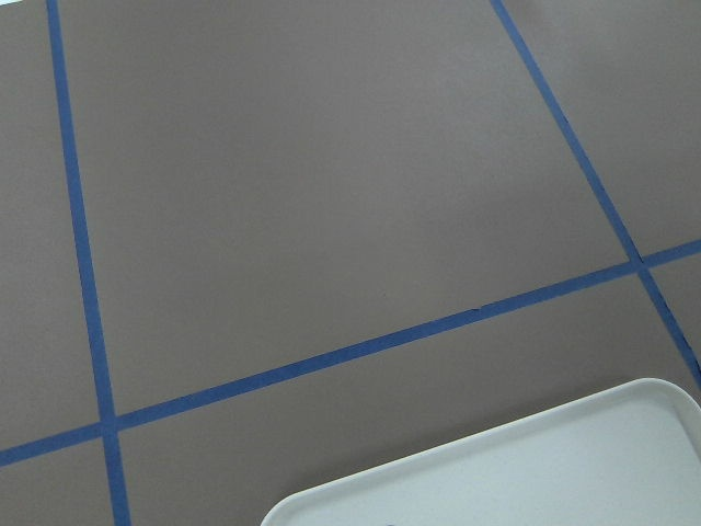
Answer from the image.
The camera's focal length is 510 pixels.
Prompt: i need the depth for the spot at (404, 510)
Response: approx. 32.5cm

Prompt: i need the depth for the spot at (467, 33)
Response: approx. 46.7cm

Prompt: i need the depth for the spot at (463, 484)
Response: approx. 33.1cm

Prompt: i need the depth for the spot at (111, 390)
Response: approx. 34.6cm

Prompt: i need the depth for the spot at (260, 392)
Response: approx. 34.9cm

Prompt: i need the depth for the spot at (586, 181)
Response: approx. 41.5cm

